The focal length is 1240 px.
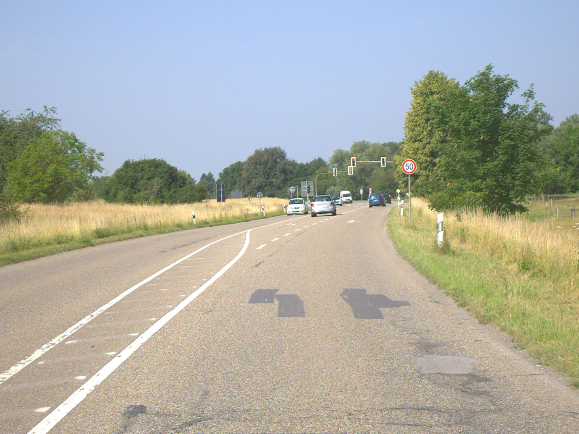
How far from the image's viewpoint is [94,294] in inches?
757

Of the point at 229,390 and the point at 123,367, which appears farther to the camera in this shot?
the point at 123,367

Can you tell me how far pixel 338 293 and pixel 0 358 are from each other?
27.0ft

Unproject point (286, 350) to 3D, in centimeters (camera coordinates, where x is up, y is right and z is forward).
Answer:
(-131, -3, 1224)

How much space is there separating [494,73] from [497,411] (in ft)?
132

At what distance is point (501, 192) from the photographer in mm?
47261

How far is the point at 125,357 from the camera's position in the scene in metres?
11.6

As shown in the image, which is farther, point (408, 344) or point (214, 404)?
point (408, 344)

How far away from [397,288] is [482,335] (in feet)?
21.1

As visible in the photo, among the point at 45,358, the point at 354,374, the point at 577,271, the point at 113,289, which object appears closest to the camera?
the point at 354,374

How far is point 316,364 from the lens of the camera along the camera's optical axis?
11298 mm

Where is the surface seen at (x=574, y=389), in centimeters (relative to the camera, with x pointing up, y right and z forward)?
(-138, 229, 998)

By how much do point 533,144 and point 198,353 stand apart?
3764cm

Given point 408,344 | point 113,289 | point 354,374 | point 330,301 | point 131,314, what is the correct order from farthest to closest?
1. point 113,289
2. point 330,301
3. point 131,314
4. point 408,344
5. point 354,374

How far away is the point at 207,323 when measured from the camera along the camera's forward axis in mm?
14761

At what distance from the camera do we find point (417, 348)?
12.6 m

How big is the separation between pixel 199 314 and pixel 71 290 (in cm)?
490

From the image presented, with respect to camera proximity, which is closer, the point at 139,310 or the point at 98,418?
the point at 98,418

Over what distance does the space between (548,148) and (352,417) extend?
4066 cm

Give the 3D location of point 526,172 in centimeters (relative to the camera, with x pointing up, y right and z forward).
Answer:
(169, 913, 4787)

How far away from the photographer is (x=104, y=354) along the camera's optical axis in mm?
11881

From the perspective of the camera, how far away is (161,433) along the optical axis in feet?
26.5

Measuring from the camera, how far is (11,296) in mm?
18979
